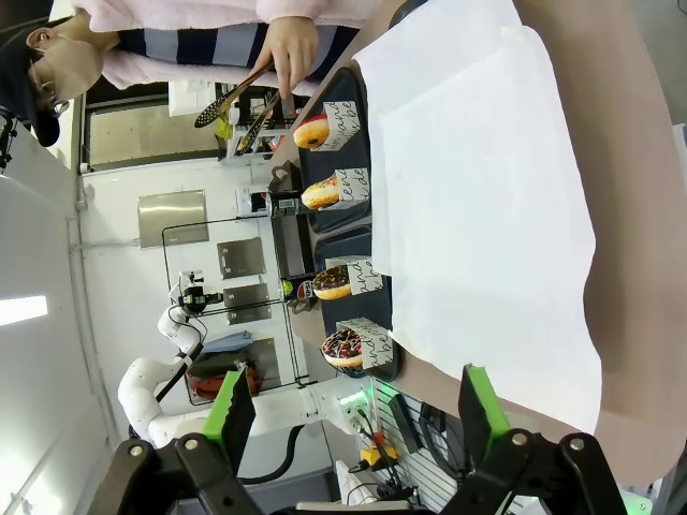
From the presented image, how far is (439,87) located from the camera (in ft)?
1.26

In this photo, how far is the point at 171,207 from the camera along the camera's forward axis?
3.02 meters

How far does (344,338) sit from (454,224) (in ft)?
0.97

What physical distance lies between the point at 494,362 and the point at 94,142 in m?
3.59

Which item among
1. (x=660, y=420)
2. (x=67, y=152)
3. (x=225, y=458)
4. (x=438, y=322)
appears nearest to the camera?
(x=225, y=458)

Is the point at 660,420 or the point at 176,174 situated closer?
the point at 660,420

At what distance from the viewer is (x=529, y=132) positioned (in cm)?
29.0

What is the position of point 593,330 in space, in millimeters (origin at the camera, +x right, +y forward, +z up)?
(218, 283, -52)

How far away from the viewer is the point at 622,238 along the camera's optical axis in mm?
248

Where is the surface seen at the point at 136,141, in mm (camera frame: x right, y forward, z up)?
(-1744, 2974, 1117)

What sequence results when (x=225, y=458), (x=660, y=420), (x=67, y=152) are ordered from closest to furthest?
(x=225, y=458) → (x=660, y=420) → (x=67, y=152)

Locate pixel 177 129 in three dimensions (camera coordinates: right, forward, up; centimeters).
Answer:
(-139.3, 307.1, 122.2)

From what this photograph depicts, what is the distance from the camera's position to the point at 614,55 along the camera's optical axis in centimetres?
21.1

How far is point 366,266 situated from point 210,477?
0.54 metres

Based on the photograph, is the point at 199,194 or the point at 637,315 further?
the point at 199,194

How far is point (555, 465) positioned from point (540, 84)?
0.962 ft

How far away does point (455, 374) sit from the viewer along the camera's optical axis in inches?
18.03

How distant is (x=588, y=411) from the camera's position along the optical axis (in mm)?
271

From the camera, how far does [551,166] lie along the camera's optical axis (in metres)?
0.28

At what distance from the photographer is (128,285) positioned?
293.6 centimetres

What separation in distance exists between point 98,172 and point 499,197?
3377mm

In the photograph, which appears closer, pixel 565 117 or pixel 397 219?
pixel 565 117

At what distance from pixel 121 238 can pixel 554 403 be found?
10.813ft
